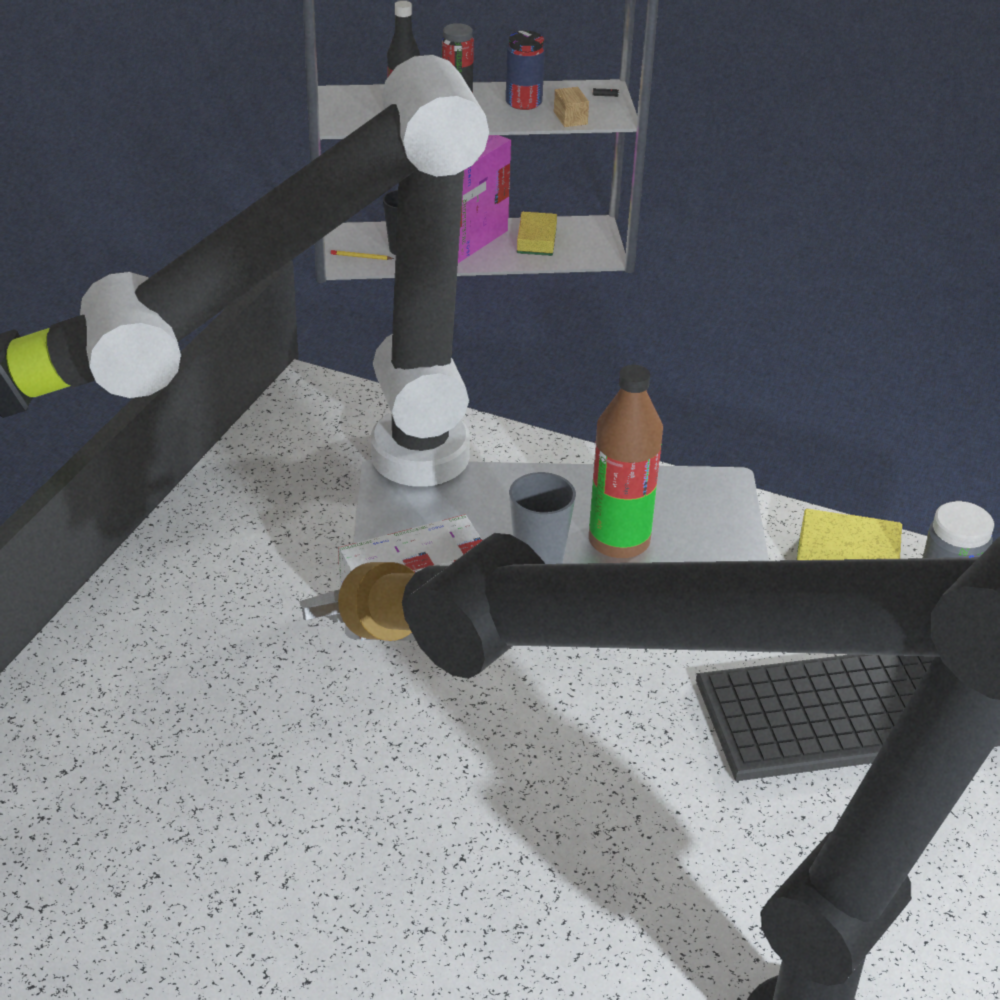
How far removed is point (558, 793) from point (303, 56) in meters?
2.953

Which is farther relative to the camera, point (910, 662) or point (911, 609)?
point (910, 662)

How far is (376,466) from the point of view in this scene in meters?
1.887

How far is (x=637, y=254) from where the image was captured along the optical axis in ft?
11.363

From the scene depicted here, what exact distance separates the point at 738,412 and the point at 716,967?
1.756 m

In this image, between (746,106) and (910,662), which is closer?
(910,662)

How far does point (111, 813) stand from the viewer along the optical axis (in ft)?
4.957

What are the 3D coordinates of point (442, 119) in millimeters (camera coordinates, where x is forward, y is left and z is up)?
(1607, 54, 356)

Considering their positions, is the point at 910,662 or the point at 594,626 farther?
the point at 910,662

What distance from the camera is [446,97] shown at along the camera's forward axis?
1594mm

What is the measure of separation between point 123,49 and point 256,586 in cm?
273.8

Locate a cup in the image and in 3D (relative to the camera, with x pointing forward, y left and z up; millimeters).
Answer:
(542, 513), at (1681, -42, -13)

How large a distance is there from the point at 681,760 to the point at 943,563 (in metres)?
0.613

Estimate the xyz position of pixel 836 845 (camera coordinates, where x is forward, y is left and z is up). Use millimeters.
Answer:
(1163, -228, -234)

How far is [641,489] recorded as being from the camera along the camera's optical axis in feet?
5.700

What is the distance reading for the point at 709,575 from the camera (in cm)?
110.4

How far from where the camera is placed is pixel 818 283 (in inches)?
133.74

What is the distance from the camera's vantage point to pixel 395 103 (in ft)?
5.364
